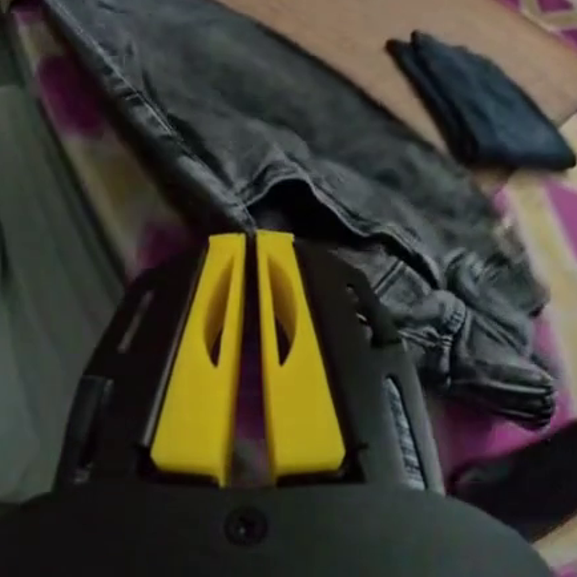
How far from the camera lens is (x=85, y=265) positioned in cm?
41.0

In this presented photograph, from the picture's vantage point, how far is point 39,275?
39.0 centimetres

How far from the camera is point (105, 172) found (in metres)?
0.39

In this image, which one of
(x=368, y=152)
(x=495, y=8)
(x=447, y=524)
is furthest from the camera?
(x=495, y=8)

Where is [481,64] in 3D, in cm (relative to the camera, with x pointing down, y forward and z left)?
(-46.6, 66.3, -43.3)

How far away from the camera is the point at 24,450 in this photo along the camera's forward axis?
30.2cm

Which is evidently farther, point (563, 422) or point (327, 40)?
point (327, 40)

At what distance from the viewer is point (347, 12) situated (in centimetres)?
76.0

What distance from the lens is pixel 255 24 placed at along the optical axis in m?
0.61

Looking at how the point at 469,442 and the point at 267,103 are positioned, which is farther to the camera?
the point at 267,103

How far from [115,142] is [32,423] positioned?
339 millimetres

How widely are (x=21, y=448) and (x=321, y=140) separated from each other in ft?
1.65

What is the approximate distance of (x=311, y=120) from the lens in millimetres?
489

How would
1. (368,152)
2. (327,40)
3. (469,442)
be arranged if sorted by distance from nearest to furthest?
(469,442) < (368,152) < (327,40)

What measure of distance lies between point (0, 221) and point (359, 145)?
501 mm

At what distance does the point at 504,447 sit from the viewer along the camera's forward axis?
32.4 centimetres

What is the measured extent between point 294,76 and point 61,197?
402 millimetres

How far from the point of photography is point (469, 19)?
3.309 feet

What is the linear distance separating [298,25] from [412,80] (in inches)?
10.71

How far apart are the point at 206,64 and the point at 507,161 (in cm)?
50.7

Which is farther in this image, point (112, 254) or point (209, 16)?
point (209, 16)

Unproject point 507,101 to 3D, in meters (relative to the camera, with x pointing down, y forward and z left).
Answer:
(-0.347, 0.610, -0.439)

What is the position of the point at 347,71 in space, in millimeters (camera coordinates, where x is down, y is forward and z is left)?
(-381, 593, -112)
